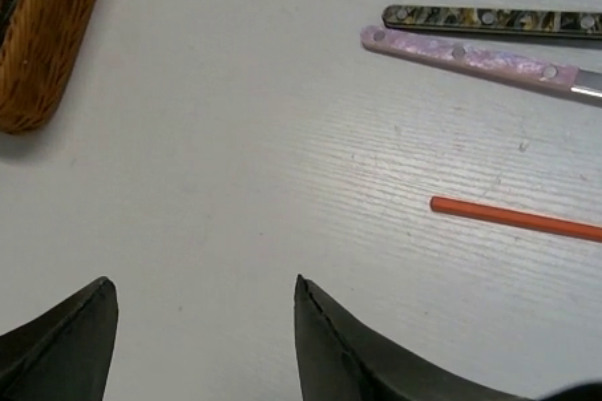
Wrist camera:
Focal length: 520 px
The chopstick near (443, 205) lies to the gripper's right.
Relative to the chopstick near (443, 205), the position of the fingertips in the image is lower.
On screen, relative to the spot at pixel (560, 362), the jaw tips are higher.
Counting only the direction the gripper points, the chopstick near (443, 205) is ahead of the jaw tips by 105 millimeters.
